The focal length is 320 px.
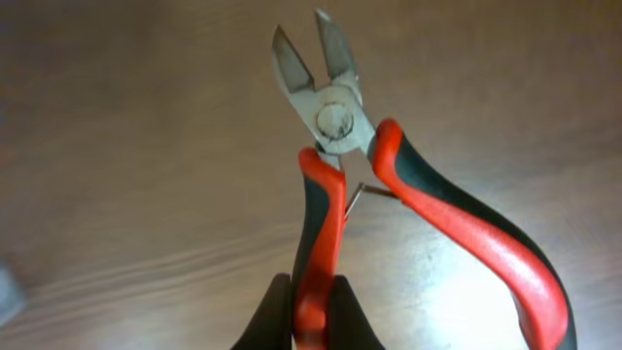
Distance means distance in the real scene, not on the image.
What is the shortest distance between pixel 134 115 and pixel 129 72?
0.101 ft

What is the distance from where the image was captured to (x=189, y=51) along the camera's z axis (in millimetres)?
227

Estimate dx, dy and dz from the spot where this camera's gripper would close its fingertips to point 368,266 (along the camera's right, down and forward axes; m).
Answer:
(0.050, 0.041, 0.162)

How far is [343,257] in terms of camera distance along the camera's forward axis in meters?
0.26

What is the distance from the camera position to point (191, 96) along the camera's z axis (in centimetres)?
23.3

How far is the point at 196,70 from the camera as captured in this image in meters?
0.23

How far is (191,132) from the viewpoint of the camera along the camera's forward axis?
237 mm

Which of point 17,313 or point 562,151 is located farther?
point 17,313

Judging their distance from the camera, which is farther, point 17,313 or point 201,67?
point 17,313

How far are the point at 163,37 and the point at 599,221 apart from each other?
36.6 cm

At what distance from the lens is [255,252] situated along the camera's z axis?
0.25m

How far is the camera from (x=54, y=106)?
23.3 cm

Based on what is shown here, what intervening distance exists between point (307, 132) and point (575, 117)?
0.670 ft

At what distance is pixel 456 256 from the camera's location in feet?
0.84

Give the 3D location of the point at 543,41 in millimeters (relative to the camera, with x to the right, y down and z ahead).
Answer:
(172, -97, 227)

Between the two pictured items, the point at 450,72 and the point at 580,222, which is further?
the point at 580,222

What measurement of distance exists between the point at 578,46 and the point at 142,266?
1.228ft

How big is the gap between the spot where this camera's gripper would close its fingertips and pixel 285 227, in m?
0.16

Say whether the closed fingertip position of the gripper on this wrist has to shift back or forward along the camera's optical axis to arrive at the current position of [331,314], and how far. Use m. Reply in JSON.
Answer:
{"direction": "back", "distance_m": 0.024}

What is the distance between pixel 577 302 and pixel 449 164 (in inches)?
6.62

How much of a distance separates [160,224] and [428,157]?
215 millimetres

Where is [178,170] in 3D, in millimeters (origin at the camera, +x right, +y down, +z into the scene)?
(-100, -3, 242)

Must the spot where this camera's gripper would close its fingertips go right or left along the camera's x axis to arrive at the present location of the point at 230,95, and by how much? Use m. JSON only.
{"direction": "left", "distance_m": 0.057}

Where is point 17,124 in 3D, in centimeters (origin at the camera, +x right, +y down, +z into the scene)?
(-21.9, -3.7, 23.6)

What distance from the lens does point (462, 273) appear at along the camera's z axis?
10.19 inches
